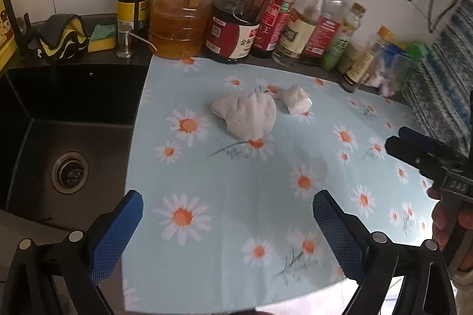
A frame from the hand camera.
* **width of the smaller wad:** 0.061 m
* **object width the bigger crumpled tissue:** 0.076 m
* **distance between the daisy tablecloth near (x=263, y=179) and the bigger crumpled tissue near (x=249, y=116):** 0.091 m
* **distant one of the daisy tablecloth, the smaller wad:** the smaller wad
